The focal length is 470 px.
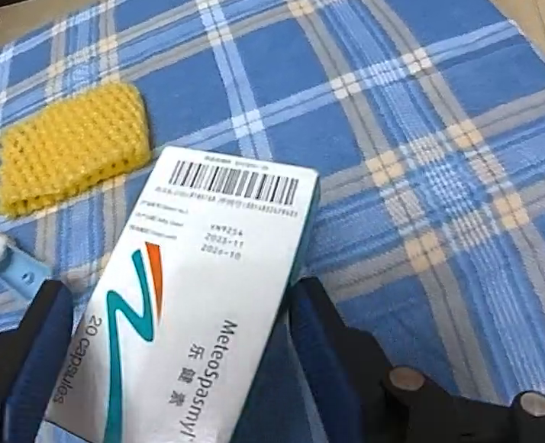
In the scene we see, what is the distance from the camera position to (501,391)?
0.429ft

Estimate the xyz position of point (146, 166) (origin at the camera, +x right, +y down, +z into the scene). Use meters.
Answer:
(-0.057, -0.024, 0.205)

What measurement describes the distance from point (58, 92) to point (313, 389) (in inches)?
9.09

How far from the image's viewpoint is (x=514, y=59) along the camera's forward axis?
0.190 metres

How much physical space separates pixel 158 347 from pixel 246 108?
0.131 meters

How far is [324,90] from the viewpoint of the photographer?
0.204 meters

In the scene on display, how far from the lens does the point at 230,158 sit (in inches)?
5.18

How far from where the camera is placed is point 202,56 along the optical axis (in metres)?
0.234

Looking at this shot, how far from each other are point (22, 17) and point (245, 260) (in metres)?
1.772

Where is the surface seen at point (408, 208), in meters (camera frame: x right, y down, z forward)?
(0.050, -0.004, 0.168)

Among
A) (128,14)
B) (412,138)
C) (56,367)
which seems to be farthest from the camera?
(128,14)

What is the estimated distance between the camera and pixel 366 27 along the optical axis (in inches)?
8.60

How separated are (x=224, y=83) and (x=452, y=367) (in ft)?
0.531

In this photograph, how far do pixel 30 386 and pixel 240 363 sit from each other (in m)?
0.046

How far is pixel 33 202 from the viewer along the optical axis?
0.203 meters

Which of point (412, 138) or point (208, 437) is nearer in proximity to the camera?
point (208, 437)

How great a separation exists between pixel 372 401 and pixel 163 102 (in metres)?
0.186

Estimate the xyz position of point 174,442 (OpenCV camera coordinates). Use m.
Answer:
(-0.019, 0.050, 0.095)

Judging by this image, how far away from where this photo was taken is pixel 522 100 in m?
0.179

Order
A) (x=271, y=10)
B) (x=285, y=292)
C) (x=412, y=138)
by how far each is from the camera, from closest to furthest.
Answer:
(x=285, y=292) < (x=412, y=138) < (x=271, y=10)

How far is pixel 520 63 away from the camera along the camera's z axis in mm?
188

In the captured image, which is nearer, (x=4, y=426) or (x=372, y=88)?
(x=4, y=426)

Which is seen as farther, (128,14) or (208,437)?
(128,14)
